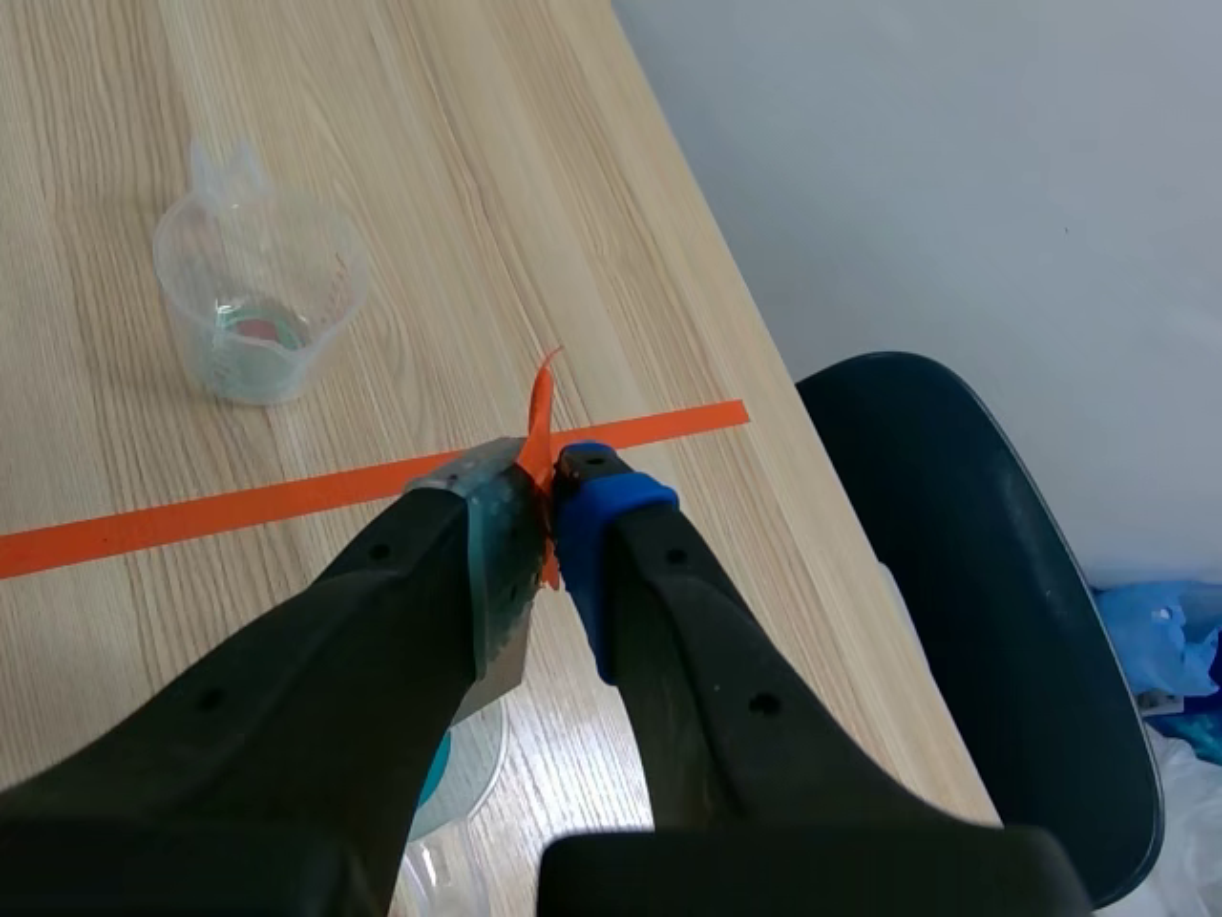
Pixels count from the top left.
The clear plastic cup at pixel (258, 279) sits 437 mm from the camera.
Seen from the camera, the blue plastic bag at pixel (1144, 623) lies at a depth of 1537 mm.
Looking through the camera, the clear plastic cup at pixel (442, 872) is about 319 mm away.
